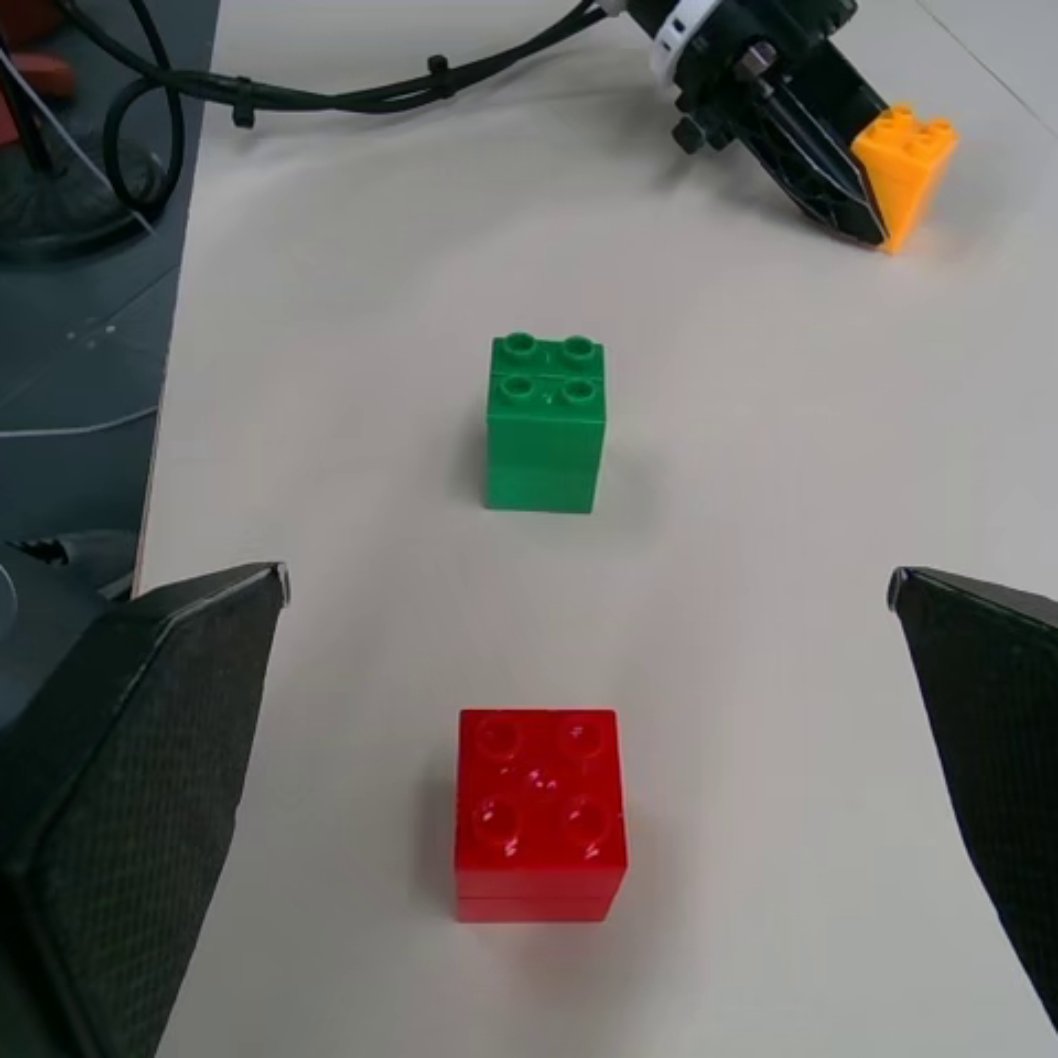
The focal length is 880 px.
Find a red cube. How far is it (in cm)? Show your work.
Pixel: (543, 810)
Opposite edges: (455, 815), (624, 815)
Size in pixels = 624 − 455 = 169 px
Actual size ≈ 3.0 cm
Distance = focal length × actual size / size in pixels = 880 × 3.0 / 169 = 15.6 cm
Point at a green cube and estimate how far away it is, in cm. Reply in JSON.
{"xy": [545, 417], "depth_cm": 21.8}
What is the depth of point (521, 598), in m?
0.23
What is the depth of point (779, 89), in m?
0.31
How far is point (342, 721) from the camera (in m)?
0.20
